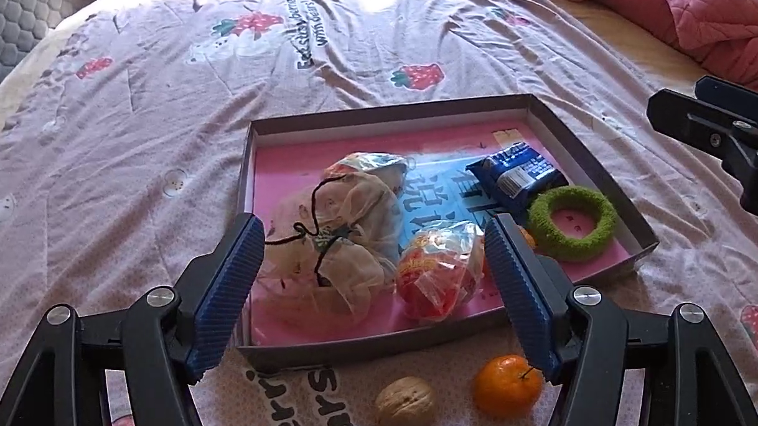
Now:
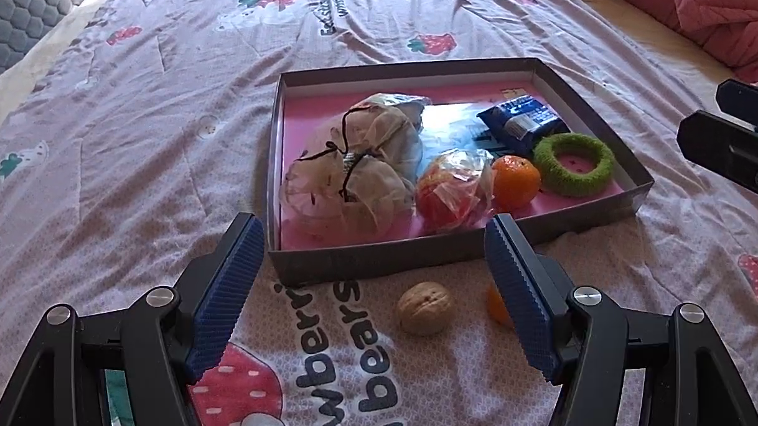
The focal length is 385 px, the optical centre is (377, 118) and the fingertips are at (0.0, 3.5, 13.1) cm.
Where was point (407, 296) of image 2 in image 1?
[386, 394]
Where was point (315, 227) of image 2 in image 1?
[287, 308]
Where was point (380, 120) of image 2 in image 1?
[356, 191]
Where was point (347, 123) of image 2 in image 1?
[318, 198]
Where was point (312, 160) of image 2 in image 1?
[279, 245]
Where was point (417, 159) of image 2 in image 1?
[398, 233]
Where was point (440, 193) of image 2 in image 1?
[422, 286]
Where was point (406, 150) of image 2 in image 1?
[386, 224]
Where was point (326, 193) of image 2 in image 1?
[297, 277]
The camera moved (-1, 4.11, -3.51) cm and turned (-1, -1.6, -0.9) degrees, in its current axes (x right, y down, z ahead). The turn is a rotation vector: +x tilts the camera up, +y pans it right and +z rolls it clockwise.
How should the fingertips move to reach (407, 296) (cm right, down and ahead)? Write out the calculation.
Same point in image 1: (386, 394)
Lens distortion: too large to triangulate
Depth by eye ≈ 20.2 cm
Right of the camera ≈ 1.7 cm
Down from the camera ≈ 10.1 cm
From the fingertips = (right, down, depth) - fingertips = (1.7, 10.1, 20.2) - (0.0, 3.5, 13.1) = (1.7, 6.6, 7.1) cm
If I closed now, would that point be between the fingertips? no
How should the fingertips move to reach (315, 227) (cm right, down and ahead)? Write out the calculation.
Same point in image 1: (287, 308)
Lens distortion: too large to triangulate
Depth by eye ≈ 25.1 cm
Right of the camera ≈ -4.2 cm
Down from the camera ≈ 7.4 cm
From the fingertips = (right, down, depth) - fingertips = (-4.2, 7.4, 25.1) - (0.0, 3.5, 13.1) = (-4.2, 3.9, 12.0) cm
If I closed now, would that point be between the fingertips? no
